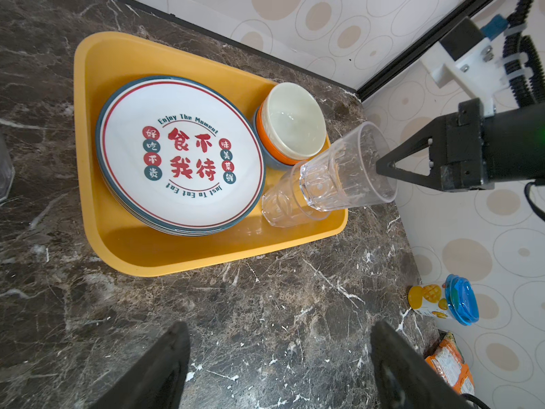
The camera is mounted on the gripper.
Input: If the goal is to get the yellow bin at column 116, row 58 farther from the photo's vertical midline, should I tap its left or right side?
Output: right
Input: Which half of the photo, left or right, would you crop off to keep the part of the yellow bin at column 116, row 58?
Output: right
